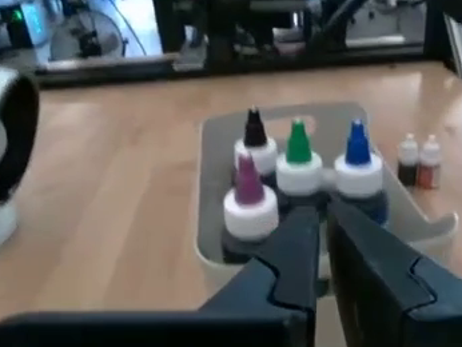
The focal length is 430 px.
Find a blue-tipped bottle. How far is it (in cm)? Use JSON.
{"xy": [358, 167], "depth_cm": 24.2}
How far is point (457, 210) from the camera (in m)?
0.36
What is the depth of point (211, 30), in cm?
70.7
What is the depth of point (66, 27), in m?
3.34
